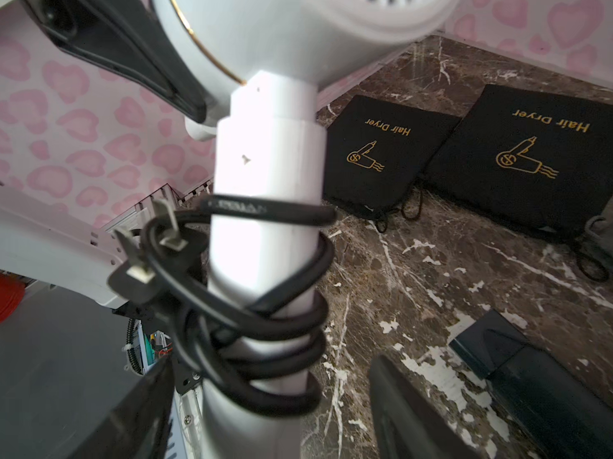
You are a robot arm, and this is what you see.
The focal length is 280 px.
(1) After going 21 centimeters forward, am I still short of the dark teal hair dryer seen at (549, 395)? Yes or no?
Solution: No
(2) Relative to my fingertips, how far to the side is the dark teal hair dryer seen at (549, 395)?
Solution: Right: 24.0 centimeters
